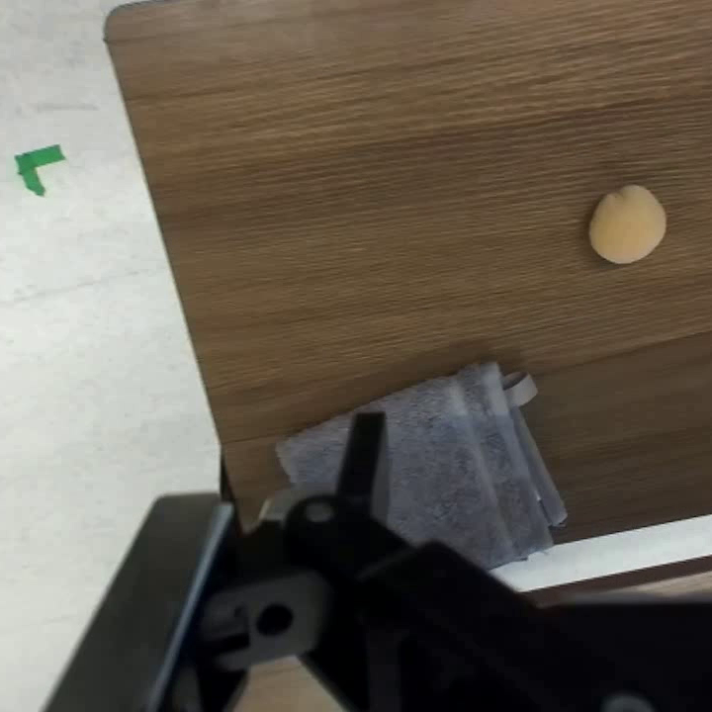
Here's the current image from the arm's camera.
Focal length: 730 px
how wide the cookie at pixel (628, 224) is?
5.6 cm.
What depth would a depth sensor at the camera report for the cookie at pixel (628, 224)?
51.9 cm.
